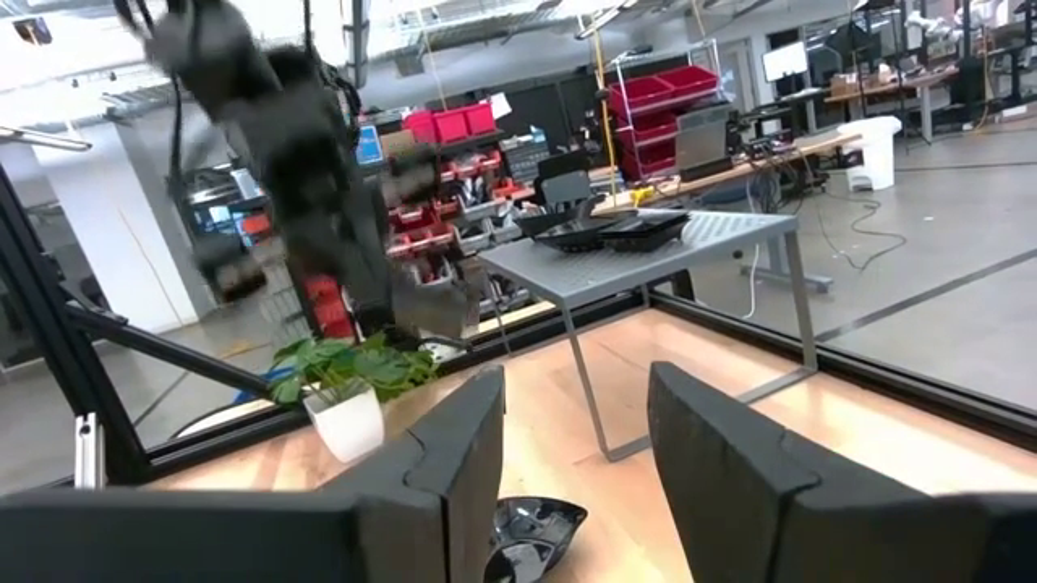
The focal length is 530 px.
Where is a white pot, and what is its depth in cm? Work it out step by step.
Pixel: (347, 421)
Edges: (320, 433), (378, 404)
Span in pixels = sqrt((378 - 320)^2 + (433 - 404)^2) = 65 px
Real span ≈ 6.3 cm
Distance = focal length * real span / span in pixels = 530 * 6.3 / 65 = 51.4 cm
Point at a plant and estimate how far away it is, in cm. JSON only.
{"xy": [336, 366], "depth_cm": 54.3}
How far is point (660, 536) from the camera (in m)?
0.343
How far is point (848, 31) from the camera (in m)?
4.322
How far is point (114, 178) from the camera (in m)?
3.983
